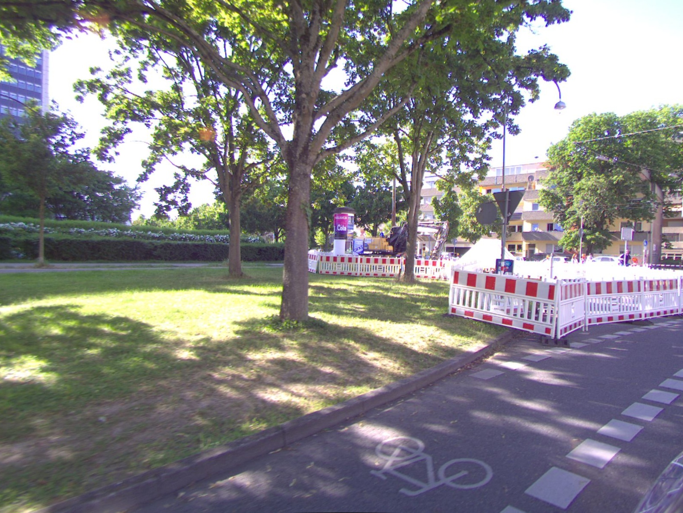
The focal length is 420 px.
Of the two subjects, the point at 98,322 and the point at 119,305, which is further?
the point at 119,305

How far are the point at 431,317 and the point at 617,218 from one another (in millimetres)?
48623

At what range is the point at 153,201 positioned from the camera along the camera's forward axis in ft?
64.4

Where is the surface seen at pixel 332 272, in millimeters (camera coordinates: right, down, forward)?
(-457, 779, 21704)

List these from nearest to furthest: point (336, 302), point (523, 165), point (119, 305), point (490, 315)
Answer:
point (490, 315)
point (119, 305)
point (336, 302)
point (523, 165)

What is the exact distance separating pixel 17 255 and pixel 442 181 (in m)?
22.4

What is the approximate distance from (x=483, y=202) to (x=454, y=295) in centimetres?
284

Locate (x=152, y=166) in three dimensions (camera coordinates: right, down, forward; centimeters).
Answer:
(-829, -380, 1859)

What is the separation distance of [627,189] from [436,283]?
39434mm

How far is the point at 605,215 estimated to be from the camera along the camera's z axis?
4817 cm

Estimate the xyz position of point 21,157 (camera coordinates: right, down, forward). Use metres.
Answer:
(-13.37, -4.00, 17.78)

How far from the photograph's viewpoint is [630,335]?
26.5ft

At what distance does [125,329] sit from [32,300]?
167 inches

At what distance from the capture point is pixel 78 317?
783cm

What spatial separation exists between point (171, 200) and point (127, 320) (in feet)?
43.5

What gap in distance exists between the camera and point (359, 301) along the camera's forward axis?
425 inches

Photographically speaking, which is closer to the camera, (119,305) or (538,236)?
(119,305)

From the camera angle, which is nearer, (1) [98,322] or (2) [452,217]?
(1) [98,322]

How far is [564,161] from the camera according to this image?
50768mm

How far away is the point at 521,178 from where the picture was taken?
6075cm

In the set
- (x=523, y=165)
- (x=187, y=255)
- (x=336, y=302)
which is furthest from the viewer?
(x=523, y=165)

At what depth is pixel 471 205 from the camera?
185 ft

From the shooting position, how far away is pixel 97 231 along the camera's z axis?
2976 centimetres
